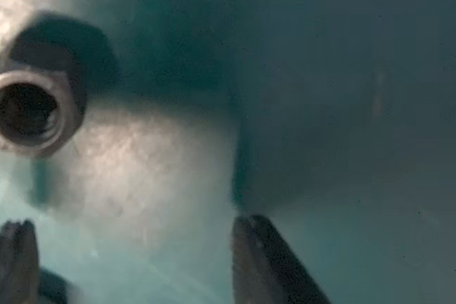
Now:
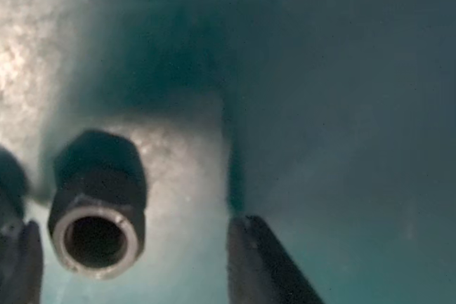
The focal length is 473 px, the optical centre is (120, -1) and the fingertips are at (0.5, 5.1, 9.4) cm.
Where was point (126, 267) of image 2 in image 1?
[62, 141]
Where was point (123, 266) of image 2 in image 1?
[59, 140]
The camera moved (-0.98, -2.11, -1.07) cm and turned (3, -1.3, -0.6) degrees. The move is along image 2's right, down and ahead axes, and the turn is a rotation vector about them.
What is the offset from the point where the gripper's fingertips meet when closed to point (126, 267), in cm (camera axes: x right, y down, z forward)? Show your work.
Same point in image 1: (62, 141)
Lens distortion: small, but non-square pixels can throw off triangulation
Depth ≈ 9.1 cm
Right of the camera ≈ 0.1 cm
Down from the camera ≈ 4.8 cm
Offset = (right, down, depth) - fingertips = (0.1, 4.8, 9.1) - (0.5, 5.1, 9.4) = (-0.4, -0.3, -0.3) cm
Between the fingers? yes
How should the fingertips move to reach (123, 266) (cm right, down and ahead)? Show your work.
Same point in image 1: (59, 140)
Lens distortion: small, but non-square pixels can throw off triangulation
Depth ≈ 9.1 cm
Right of the camera ≈ 0.1 cm
Down from the camera ≈ 4.8 cm
Offset = (right, down, depth) - fingertips = (0.1, 4.8, 9.1) - (0.5, 5.1, 9.4) = (-0.4, -0.3, -0.3) cm
Between the fingers? yes
